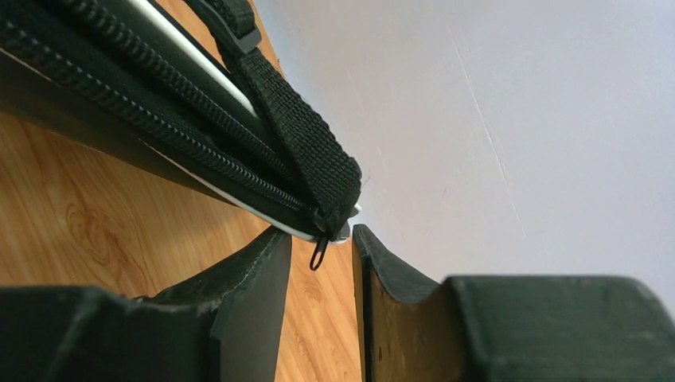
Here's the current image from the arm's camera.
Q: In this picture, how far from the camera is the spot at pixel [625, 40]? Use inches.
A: approx. 14.6in
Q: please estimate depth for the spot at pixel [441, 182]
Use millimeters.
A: approx. 490mm
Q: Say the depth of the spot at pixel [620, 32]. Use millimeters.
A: approx. 371mm
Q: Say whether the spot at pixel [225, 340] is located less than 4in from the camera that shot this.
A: yes
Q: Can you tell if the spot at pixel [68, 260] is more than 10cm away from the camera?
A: yes
